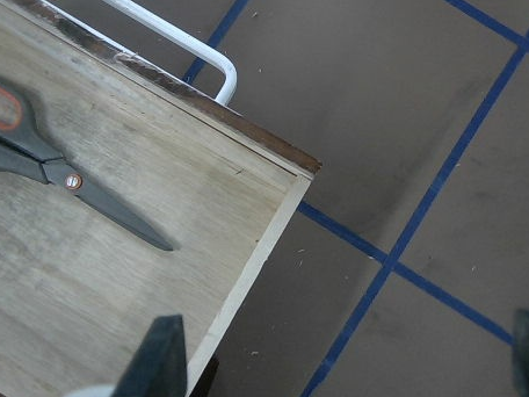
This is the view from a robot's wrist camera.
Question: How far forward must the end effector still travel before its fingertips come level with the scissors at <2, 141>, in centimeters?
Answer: Close to 20.4 cm.

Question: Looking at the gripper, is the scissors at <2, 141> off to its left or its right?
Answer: Left for the scissors at <2, 141>.

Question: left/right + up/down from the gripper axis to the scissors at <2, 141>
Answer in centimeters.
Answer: Go 21.8 cm left and 3.0 cm up.

